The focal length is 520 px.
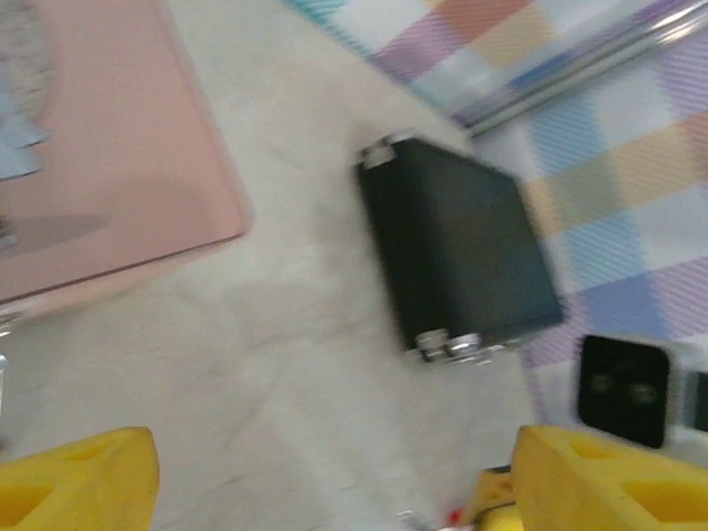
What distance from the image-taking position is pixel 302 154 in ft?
1.447

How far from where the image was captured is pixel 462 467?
0.482m

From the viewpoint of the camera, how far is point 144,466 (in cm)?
8.7

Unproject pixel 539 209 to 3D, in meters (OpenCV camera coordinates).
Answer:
(0.270, -0.081, 0.761)

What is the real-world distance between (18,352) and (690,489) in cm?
24.9

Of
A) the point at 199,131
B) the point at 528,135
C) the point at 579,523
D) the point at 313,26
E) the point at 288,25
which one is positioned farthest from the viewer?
the point at 528,135

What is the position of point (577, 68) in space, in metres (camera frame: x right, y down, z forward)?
(0.311, -0.275, 0.723)

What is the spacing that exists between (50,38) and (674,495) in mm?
231

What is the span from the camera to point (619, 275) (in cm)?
68.2

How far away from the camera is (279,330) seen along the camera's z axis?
355 mm

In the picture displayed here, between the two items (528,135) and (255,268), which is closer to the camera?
(255,268)

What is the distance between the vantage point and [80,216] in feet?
0.582

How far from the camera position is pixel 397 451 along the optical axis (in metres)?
0.414

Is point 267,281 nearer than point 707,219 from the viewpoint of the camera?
Yes

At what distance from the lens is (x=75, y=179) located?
0.180m

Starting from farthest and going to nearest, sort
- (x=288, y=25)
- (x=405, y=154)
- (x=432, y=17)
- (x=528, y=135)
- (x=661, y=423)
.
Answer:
(x=528, y=135) → (x=432, y=17) → (x=288, y=25) → (x=405, y=154) → (x=661, y=423)

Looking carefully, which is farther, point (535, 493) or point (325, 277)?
point (325, 277)

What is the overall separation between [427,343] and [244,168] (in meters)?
0.206

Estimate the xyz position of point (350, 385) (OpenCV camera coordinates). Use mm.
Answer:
(-3, 91, 394)

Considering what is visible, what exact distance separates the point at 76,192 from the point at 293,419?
21.4 cm

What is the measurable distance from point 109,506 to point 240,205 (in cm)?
17.9

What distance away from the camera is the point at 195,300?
0.308 metres

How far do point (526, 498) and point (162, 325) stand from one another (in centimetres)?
23.9
